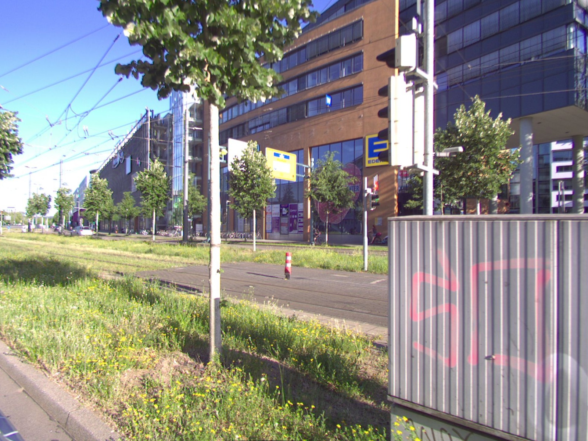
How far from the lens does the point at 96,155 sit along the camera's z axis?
68.8 ft

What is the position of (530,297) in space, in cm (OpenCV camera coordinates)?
(560, 178, 906)

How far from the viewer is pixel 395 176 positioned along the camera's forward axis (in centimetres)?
3493

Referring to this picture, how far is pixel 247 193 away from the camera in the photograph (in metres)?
20.4

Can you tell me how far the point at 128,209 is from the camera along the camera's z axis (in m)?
57.5

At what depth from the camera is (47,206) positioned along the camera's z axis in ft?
164

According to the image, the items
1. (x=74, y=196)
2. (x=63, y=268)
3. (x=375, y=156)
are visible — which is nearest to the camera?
(x=63, y=268)

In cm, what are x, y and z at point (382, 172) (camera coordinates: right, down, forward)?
(841, -443, 3545)

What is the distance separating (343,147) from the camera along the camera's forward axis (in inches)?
1553

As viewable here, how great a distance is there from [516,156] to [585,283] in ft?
17.0

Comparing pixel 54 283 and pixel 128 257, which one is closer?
pixel 54 283

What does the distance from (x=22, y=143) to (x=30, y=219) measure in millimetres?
57875

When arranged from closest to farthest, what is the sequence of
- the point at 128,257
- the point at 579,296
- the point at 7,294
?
the point at 7,294 → the point at 579,296 → the point at 128,257

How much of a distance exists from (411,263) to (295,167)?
1703 cm

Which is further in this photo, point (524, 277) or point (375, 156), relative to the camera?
point (375, 156)

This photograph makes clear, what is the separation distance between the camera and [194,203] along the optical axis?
43867 millimetres

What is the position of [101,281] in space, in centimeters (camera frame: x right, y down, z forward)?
(-520, 160, 963)

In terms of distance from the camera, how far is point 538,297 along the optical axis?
9.10 metres

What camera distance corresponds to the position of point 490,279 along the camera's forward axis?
11.9 metres

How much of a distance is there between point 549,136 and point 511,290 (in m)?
32.4

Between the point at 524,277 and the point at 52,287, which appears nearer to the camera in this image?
the point at 52,287

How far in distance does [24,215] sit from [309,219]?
48619 millimetres

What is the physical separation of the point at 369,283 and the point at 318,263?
479 centimetres
